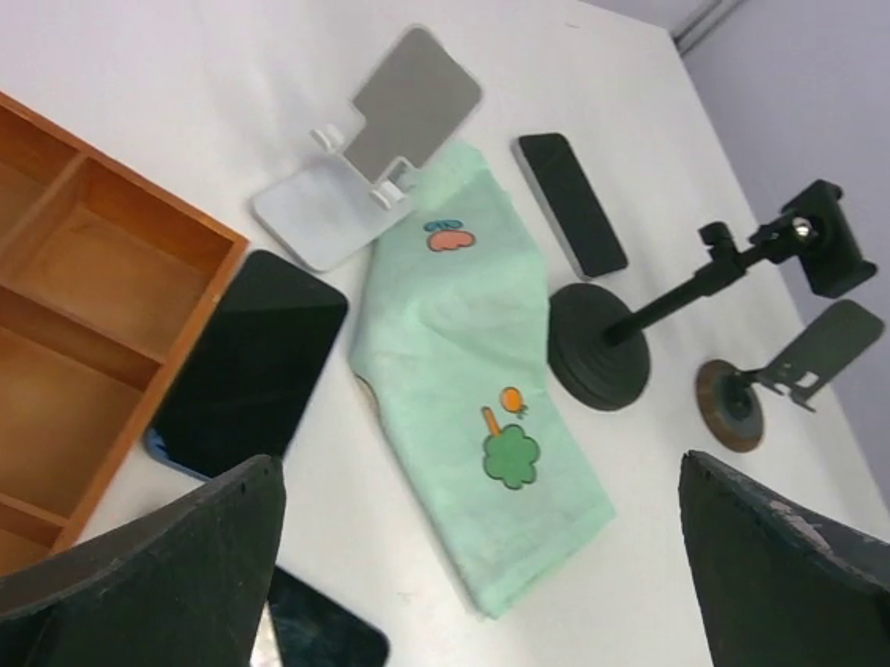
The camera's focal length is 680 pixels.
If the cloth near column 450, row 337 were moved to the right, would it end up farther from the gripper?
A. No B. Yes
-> A
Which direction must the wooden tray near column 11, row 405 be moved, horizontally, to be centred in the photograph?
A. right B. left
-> A
